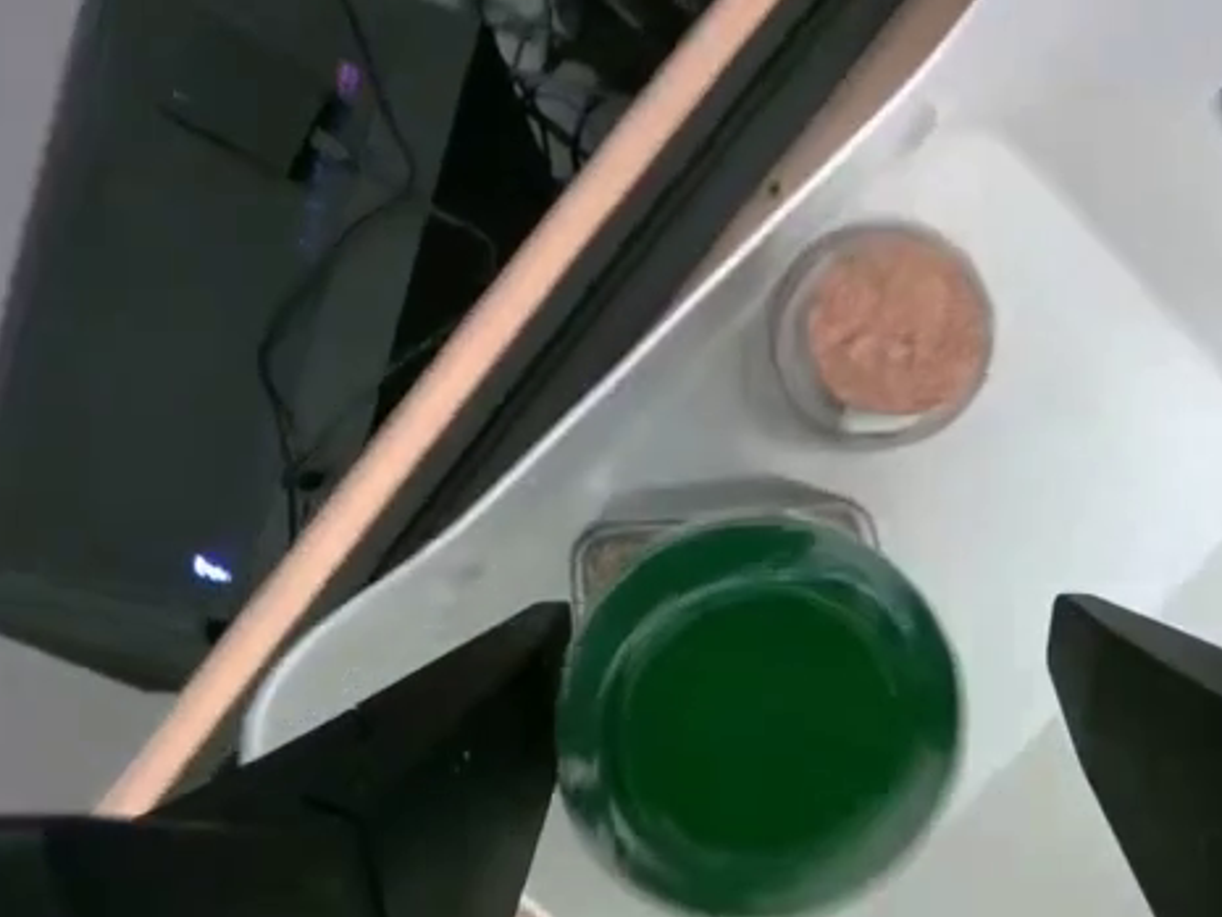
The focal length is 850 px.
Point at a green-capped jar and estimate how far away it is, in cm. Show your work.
Position in the image: (760, 718)
Opposite edges: (555, 717), (960, 717)
Size in the image = 960 - 555 = 405 px
Real size ~ 4.3 cm
Distance = focal length * real size / size in the image = 850 * 4.3 / 405 = 9.0 cm
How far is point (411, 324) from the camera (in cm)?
54.4
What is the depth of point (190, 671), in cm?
53.6
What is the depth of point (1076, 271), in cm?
20.0
